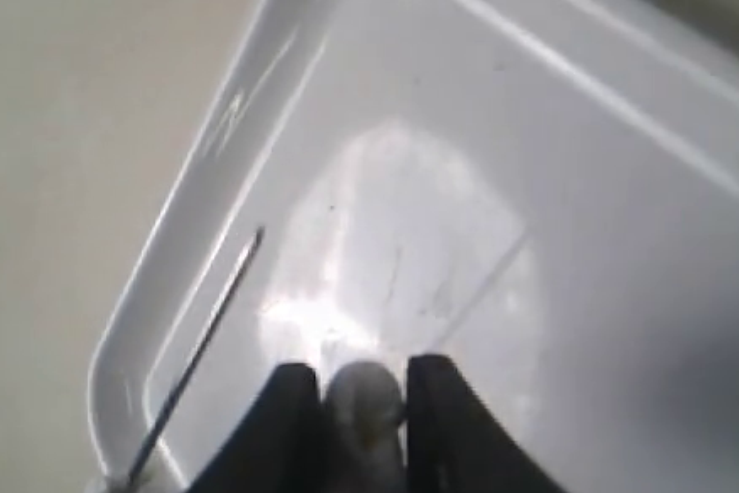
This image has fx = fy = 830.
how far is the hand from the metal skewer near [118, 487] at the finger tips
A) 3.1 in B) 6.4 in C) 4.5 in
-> B
